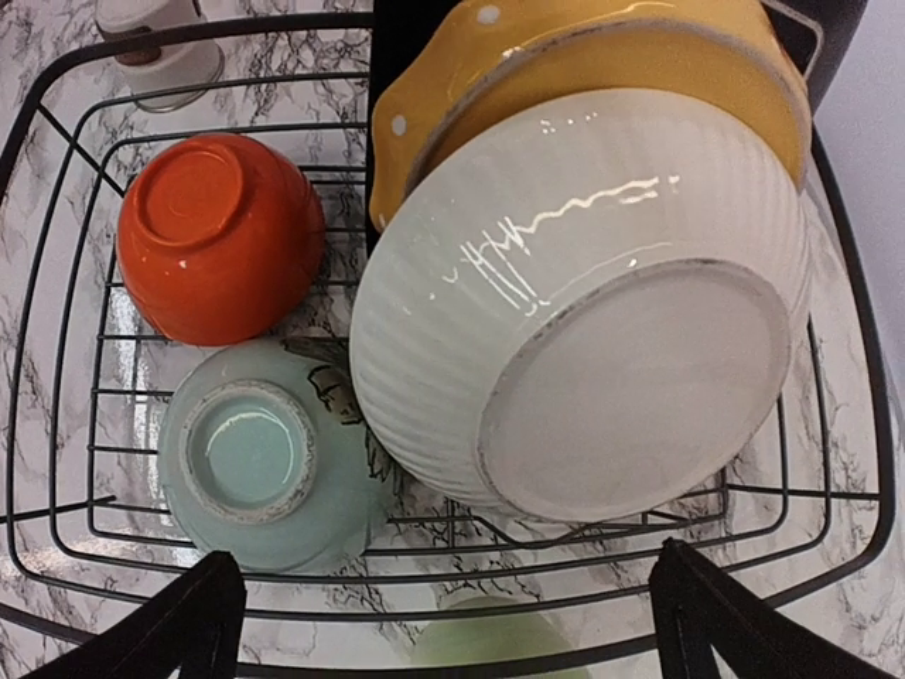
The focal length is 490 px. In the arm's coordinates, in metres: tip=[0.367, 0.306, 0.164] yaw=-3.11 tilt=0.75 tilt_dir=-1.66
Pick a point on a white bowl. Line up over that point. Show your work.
White bowl: pixel (580, 314)
Where the gripper would land: (414, 517)
Offset right in the image ≈ 0.038 m
Offset up in the image ≈ 0.064 m
Image right, in the arm's axes = (cos(yaw), sin(yaw)) = (cos(-3.11), sin(-3.11)) = (-1.000, -0.032)
Image up, in the arm's axes = (-sin(yaw), cos(yaw)) = (0.032, -1.000)
Move = offset right × image right + offset up × image up = 0.038 × (-1.000, -0.032) + 0.064 × (0.032, -1.000) = (-0.036, -0.065) m
Target = tip + move = (0.367, 0.306) + (-0.036, -0.065) = (0.331, 0.241) m
Distance to move = √((-0.036)² + (-0.065)²) = 0.074 m
Already lined up (within 0.02 m)? 0.074 ≥ 0.02, so no
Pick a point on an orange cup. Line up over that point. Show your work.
Orange cup: pixel (221, 219)
Where the gripper would land: (414, 517)
Offset right in the image ≈ -0.087 m
Offset up in the image ≈ 0.123 m
Image right, in the arm's axes = (cos(yaw), sin(yaw)) = (cos(-3.11), sin(-3.11)) = (-1.000, -0.032)
Image up, in the arm's axes = (-sin(yaw), cos(yaw)) = (0.032, -1.000)
Move = offset right × image right + offset up × image up = -0.087 × (-1.000, -0.032) + 0.123 × (0.032, -1.000) = (0.091, -0.120) m
Target = tip + move = (0.367, 0.306) + (0.091, -0.120) = (0.458, 0.186) m
Distance to move = √(0.091² + (-0.120)²) = 0.151 m
Already lined up (within 0.02 m)? 0.151 ≥ 0.02, so no
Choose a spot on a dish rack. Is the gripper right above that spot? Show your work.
Dish rack: pixel (460, 538)
Where the gripper would land: (414, 517)
Offset right in the image ≈ 0.024 m
Offset up in the image ≈ -0.013 m
Image right, in the arm's axes = (cos(yaw), sin(yaw)) = (cos(-3.11), sin(-3.11)) = (-1.000, -0.032)
Image up, in the arm's axes = (-sin(yaw), cos(yaw)) = (0.032, -1.000)
Move = offset right × image right + offset up × image up = 0.024 × (-1.000, -0.032) + (-0.013) × (0.032, -1.000) = (-0.024, 0.012) m
Target = tip + move = (0.367, 0.306) + (-0.024, 0.012) = (0.343, 0.318) m
Distance to move = √((-0.024)² + 0.012²) = 0.027 m
Lined up (within 0.02 m)? 0.027 ≥ 0.02, so no
